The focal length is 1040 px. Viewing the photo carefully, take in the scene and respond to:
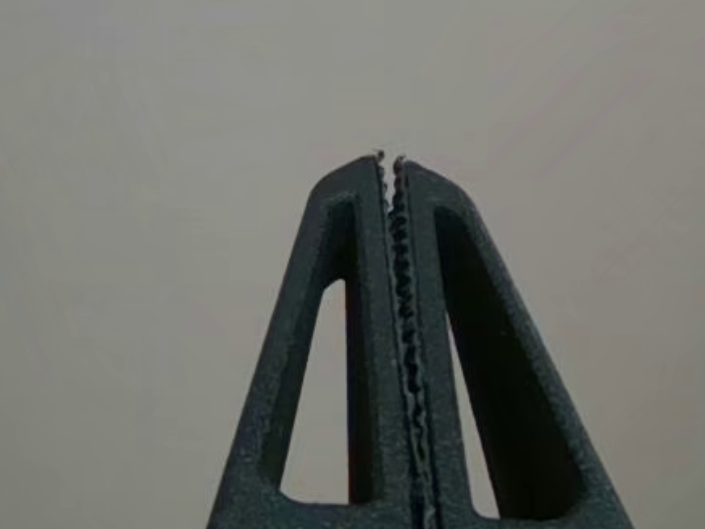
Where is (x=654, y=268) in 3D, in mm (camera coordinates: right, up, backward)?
(167, -2, -597)

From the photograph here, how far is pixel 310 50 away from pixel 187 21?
0.059m

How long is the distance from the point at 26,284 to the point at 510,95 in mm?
272

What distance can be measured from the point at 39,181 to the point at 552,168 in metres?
0.261

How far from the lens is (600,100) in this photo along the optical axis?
0.523 m

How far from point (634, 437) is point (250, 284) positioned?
285 mm

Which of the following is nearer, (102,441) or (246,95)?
(246,95)

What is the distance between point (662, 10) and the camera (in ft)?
1.624

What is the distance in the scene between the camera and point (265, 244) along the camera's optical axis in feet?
1.822

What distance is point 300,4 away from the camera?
472mm

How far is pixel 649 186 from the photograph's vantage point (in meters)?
0.561

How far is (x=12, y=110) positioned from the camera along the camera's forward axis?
48.7cm

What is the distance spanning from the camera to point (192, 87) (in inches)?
19.39

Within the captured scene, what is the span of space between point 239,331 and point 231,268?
4.7cm

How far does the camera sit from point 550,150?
53.8cm

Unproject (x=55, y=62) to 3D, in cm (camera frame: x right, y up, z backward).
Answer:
(-13.9, 9.4, -47.6)

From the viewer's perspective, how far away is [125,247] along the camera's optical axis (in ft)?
1.791

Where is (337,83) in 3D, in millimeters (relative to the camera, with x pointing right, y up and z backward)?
(-8, 87, -499)

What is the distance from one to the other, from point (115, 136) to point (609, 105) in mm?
244
